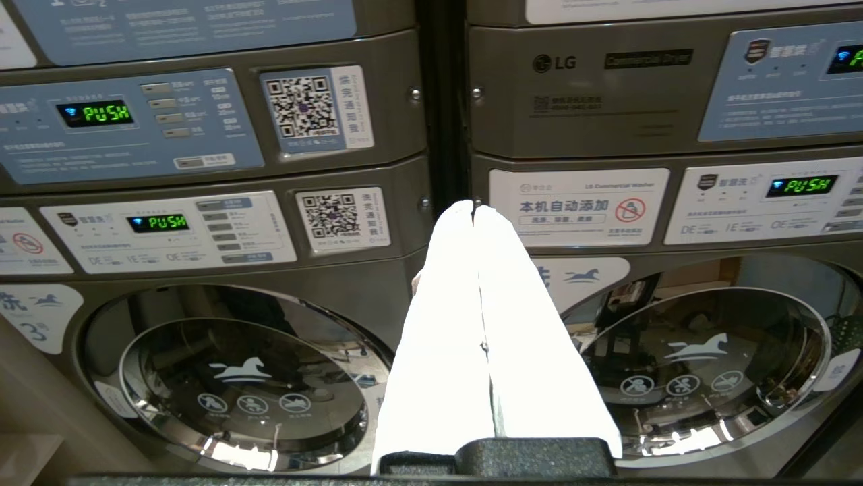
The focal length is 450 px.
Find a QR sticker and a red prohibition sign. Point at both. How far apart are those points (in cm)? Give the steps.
QR sticker: at (335, 216), depth ≈ 54.5 cm
Red prohibition sign: at (630, 210), depth ≈ 52.1 cm
Offset in the image plane ≈ 35.2 cm
Depth offset = 54.5 - 52.1 = 2.4 cm
Total distance = sqrt(offset in the image plane^2 + depth offset^2) = sqrt(35.2^2 + 2.4^2) = 35.3 cm
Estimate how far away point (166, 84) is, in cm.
43.4
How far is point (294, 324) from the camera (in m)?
0.67
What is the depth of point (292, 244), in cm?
56.5
